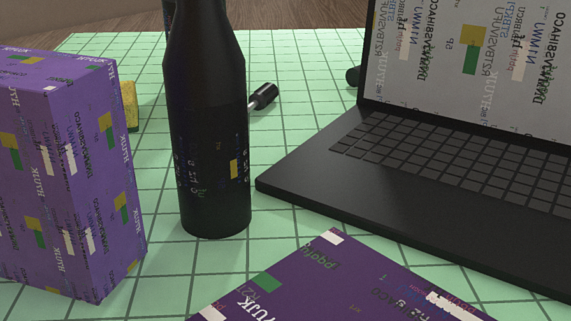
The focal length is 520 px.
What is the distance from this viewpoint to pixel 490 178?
47.3cm

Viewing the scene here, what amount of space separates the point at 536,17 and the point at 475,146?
0.445 ft

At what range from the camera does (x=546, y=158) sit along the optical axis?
508 mm

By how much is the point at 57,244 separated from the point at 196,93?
0.134 metres

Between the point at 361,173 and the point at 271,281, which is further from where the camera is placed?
the point at 361,173

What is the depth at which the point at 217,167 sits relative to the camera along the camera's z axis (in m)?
0.385

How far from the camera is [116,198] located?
351mm

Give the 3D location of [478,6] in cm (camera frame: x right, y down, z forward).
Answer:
(19.4, -15.5, 52.1)

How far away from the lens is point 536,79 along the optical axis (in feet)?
1.680

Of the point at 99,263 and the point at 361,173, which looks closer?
the point at 99,263

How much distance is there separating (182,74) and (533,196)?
31.3cm

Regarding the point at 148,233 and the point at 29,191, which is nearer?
the point at 29,191

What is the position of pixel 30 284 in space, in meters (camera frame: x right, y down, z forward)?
(-0.181, 0.088, 0.367)

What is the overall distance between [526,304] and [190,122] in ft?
0.865

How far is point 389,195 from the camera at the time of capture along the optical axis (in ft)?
1.478

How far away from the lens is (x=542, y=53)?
1.648 feet

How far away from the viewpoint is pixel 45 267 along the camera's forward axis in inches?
13.82

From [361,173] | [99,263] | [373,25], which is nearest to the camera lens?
[99,263]

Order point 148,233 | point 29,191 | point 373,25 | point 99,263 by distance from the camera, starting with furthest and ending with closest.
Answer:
point 373,25, point 148,233, point 99,263, point 29,191

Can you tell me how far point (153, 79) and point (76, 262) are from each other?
43.9cm

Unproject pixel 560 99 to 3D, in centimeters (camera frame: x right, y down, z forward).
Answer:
(26.9, -5.9, 50.6)

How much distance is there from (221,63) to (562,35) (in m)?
0.338

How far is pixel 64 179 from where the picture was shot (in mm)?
303
